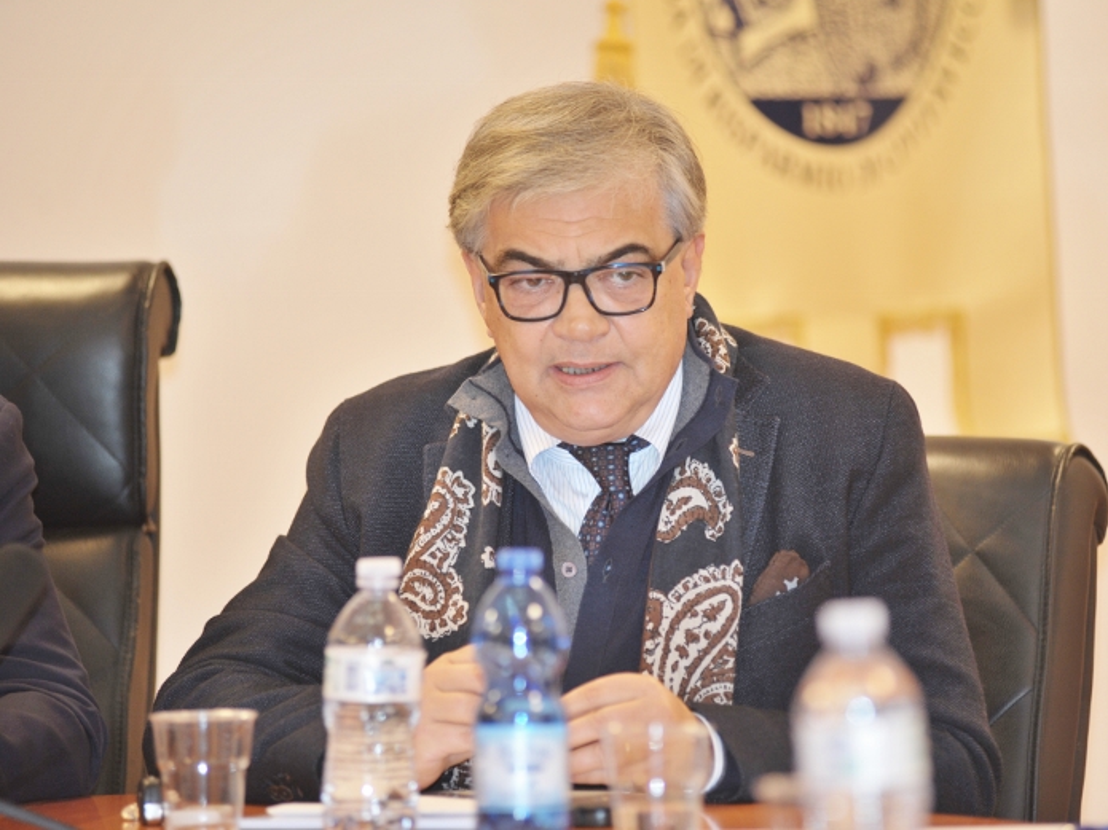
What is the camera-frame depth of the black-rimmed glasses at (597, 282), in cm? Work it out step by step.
Opposite edges: (486, 279), (681, 244)
Actual span parallel to the image plane ≈ 15.1 cm
Apparent span = √((681 - 486)² + (279 - 244)²) = 198 px
Focal length ≈ 6000 px
Depth = focal length × actual span / apparent span = 6000 × 15.1 / 198 = 457.6 cm
